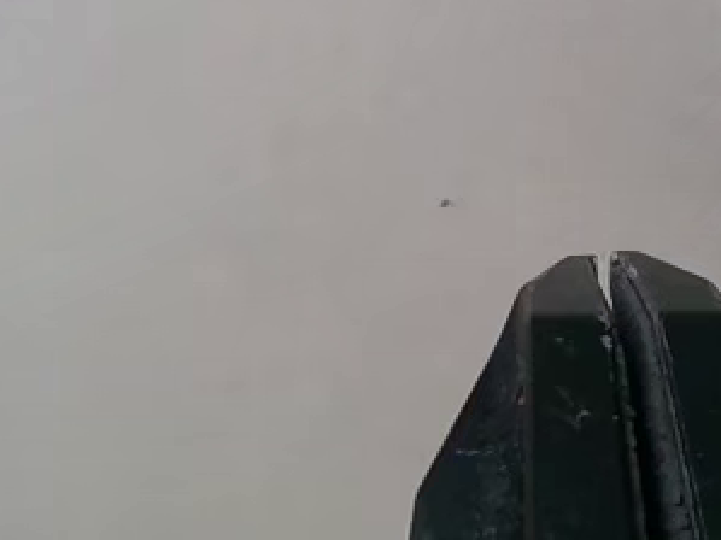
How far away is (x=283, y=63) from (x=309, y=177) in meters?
0.031

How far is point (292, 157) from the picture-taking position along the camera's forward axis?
189 millimetres

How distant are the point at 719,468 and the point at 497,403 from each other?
1.7cm

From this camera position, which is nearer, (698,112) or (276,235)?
(276,235)

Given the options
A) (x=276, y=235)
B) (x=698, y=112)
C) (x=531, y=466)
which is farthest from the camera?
(x=698, y=112)

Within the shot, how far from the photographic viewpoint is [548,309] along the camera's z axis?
7.8 cm

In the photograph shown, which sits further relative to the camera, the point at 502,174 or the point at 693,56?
the point at 693,56

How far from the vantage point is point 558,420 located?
0.220ft

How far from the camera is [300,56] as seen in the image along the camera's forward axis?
0.205 metres

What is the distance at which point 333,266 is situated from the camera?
0.579 feet

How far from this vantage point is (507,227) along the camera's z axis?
189 millimetres

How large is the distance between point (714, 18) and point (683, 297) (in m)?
0.189

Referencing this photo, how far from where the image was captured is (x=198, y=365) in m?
0.162

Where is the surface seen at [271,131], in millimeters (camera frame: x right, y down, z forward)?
(-17, -27, 191)

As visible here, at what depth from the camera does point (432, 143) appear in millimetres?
198

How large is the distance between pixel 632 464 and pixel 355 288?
11.2cm

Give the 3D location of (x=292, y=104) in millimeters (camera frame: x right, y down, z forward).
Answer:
(-13, -34, 197)

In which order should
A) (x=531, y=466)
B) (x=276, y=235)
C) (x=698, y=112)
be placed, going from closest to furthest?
(x=531, y=466), (x=276, y=235), (x=698, y=112)

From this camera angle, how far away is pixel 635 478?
0.064 m

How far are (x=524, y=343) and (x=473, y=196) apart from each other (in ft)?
0.392

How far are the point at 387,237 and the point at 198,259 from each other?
3.5 cm

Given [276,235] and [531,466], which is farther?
[276,235]

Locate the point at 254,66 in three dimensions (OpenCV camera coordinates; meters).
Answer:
(-0.021, -0.042, 0.200)
